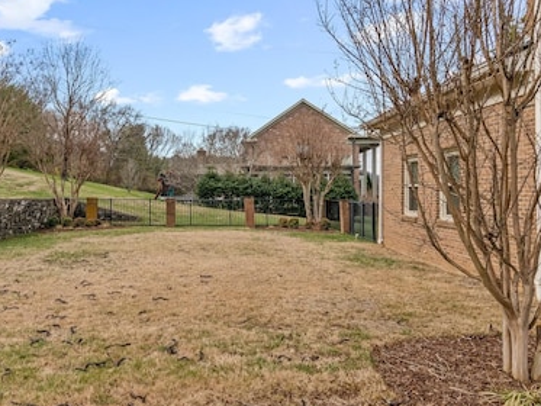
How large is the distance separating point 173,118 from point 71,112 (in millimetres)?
20241

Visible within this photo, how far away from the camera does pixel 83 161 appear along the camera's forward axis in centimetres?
1611

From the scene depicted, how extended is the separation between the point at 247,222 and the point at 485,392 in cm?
1496

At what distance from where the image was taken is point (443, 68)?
12.2ft

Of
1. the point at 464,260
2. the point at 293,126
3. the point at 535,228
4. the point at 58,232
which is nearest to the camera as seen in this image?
the point at 535,228

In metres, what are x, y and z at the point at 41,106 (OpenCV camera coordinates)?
(-7.97, -3.35, 16.08)

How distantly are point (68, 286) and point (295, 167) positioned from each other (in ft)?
42.0

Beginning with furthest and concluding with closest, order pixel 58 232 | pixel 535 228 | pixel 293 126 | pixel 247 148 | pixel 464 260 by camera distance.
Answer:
pixel 247 148 > pixel 293 126 > pixel 58 232 > pixel 464 260 > pixel 535 228

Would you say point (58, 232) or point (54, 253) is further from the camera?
point (58, 232)

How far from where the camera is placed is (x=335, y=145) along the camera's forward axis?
20.4 metres

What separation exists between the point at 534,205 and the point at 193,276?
18.3 ft

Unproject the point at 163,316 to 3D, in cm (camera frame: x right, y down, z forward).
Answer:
(-123, 129, 552)

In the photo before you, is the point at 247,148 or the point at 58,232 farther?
the point at 247,148

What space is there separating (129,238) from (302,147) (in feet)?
26.9

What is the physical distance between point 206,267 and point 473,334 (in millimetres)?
5082

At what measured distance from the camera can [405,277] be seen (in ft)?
28.3

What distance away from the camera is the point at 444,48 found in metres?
3.67

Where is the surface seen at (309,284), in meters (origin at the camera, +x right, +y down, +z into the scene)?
(0.56, 1.24, 7.70)

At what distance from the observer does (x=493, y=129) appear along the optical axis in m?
7.76

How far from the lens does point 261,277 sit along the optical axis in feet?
27.0

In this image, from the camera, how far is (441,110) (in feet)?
11.9

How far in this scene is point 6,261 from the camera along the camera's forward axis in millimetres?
9250

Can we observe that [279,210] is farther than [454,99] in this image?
Yes
